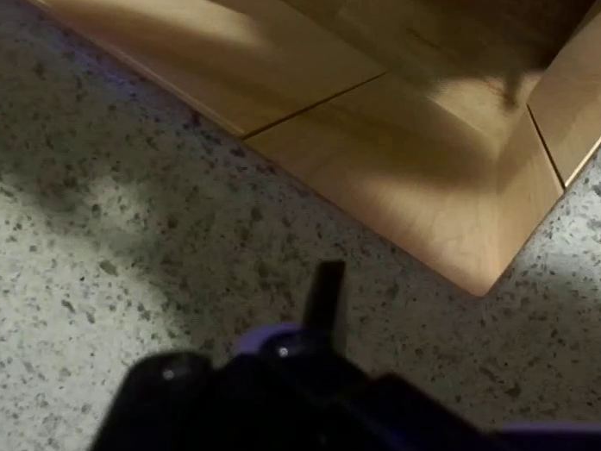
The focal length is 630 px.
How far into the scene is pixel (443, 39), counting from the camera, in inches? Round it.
43 in

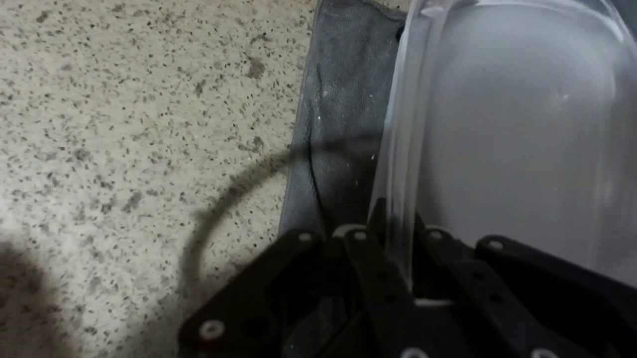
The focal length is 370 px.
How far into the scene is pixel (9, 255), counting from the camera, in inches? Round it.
9 in

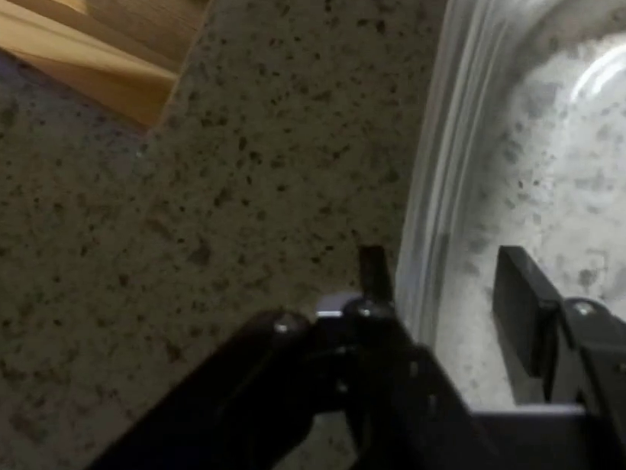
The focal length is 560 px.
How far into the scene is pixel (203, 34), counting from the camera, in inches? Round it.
8 in

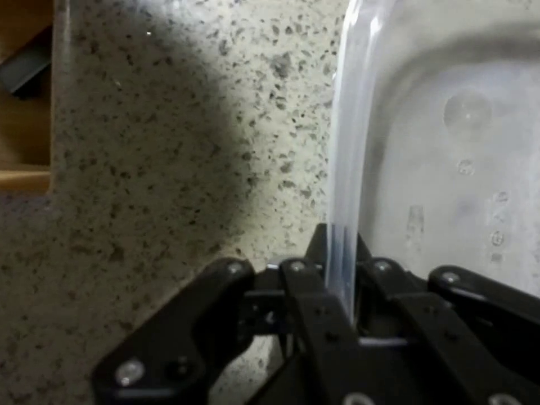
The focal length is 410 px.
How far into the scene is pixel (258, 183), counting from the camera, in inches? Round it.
8 in

